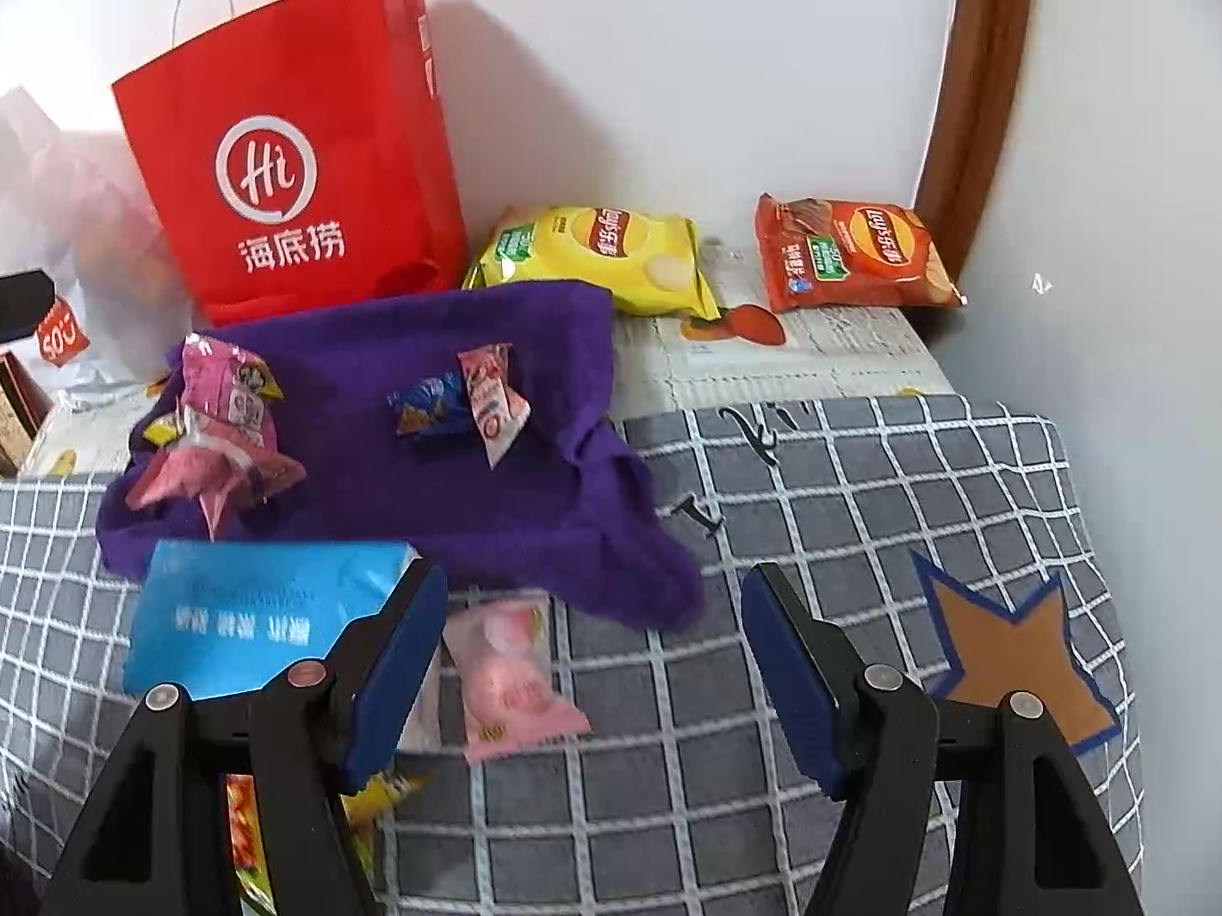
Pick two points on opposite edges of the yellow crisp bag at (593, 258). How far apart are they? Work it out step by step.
Real size ≈ 16.8 cm
Edge pixels: (482, 248), (702, 269)
Size in the image = √((702 - 482)² + (269 - 248)²) = 221 px
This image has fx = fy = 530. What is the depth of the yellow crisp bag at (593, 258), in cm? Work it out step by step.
Depth = focal length · real size / size in the image = 530 · 16.8 / 221 = 40.3 cm
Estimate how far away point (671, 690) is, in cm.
21.7
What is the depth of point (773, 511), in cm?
27.4
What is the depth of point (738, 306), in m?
0.411
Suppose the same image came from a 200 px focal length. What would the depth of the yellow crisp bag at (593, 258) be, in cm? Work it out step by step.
Depth = focal length · real size / size in the image = 200 · 16.8 / 221 = 15.2 cm
